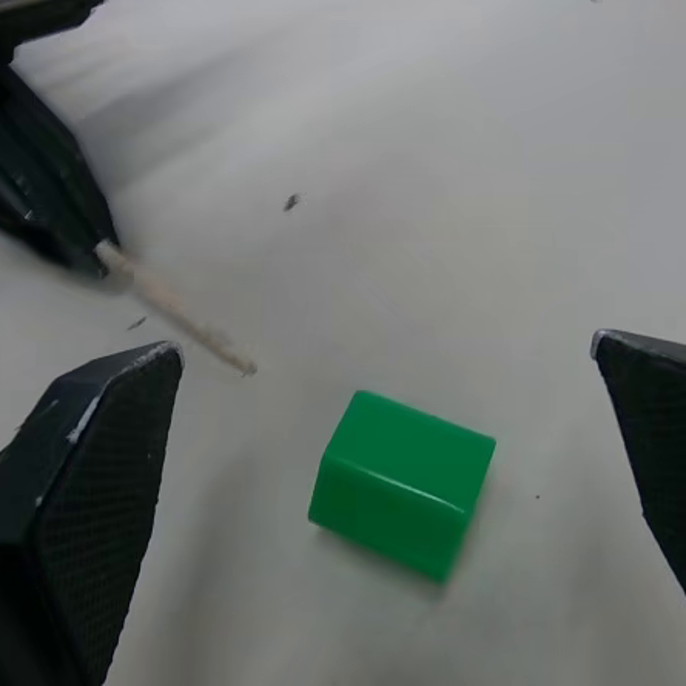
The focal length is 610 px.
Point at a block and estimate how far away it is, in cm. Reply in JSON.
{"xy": [401, 480], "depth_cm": 11.0}
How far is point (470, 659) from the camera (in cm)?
11.0
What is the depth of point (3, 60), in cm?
17.6
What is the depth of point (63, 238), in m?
0.158
